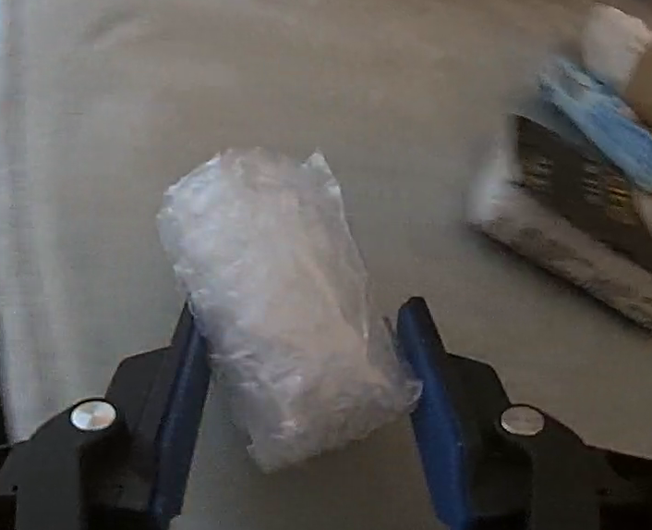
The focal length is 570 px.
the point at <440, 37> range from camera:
8.7 in.
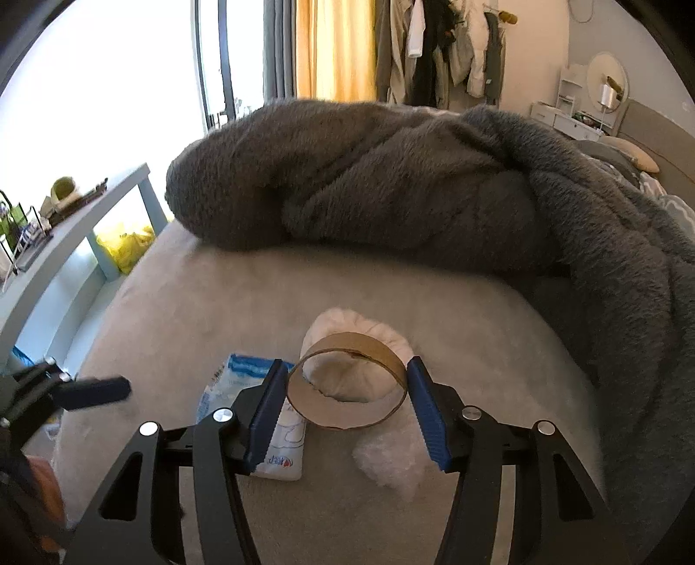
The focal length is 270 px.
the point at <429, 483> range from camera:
4.4 in.
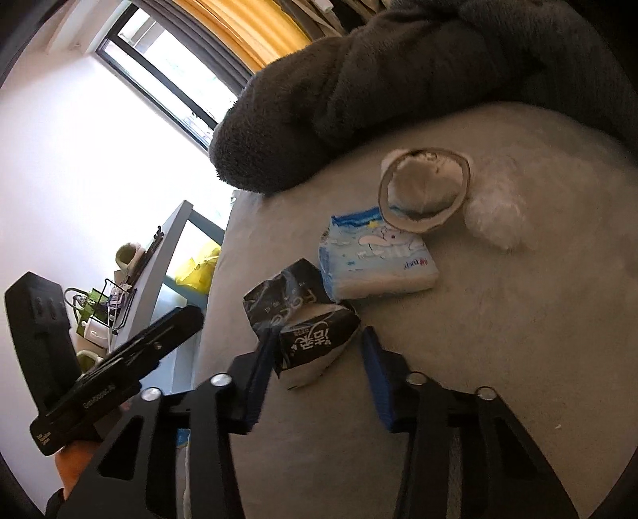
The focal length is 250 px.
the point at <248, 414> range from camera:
2.6 in.
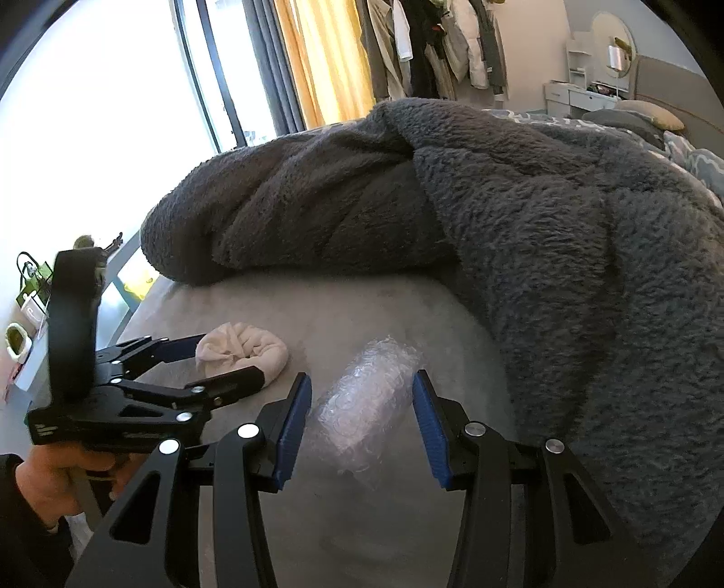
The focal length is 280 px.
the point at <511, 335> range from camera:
4.5 in.
